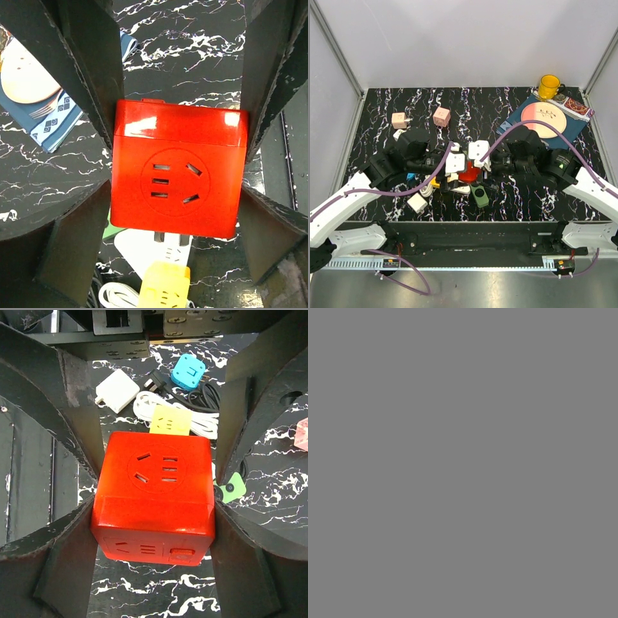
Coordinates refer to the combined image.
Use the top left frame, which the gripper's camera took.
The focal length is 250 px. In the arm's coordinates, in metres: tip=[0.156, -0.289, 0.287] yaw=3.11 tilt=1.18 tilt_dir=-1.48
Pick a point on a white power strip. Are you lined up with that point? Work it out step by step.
White power strip: pixel (152, 247)
Where the gripper would land, going straight down: (172, 188)
Offset right in the image ≈ -0.101 m
Offset up in the image ≈ -0.047 m
Image right, in the arm's axes = (cos(yaw), sin(yaw)) = (cos(3.11), sin(3.11)) = (-1.000, 0.032)
Image up, in the arm's axes = (-sin(yaw), cos(yaw)) = (-0.032, -1.000)
Move = offset right × image right + offset up × image up = -0.101 × (-1.000, 0.032) + (-0.047) × (-0.032, -1.000) = (0.103, 0.044) m
New position = tip + move = (0.156, -0.289) + (0.103, 0.044) = (0.259, -0.245) m
Distance to move = √(0.103² + 0.044²) = 0.112 m
Lined up (within 0.02 m)? 0.112 ≥ 0.02, so no
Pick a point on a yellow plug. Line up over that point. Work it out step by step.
Yellow plug: pixel (165, 282)
Where the gripper would land, going straight down: (172, 188)
Offset right in the image ≈ -0.063 m
Offset up in the image ≈ -0.086 m
Image right, in the arm's axes = (cos(yaw), sin(yaw)) = (cos(3.11), sin(3.11)) = (-1.000, 0.032)
Image up, in the arm's axes = (-sin(yaw), cos(yaw)) = (-0.032, -1.000)
Move = offset right × image right + offset up × image up = -0.063 × (-1.000, 0.032) + (-0.086) × (-0.032, -1.000) = (0.066, 0.084) m
New position = tip + move = (0.156, -0.289) + (0.066, 0.084) = (0.222, -0.205) m
Distance to move = √(0.066² + 0.084²) = 0.107 m
Lined up already (within 0.02 m)? 0.107 ≥ 0.02, so no
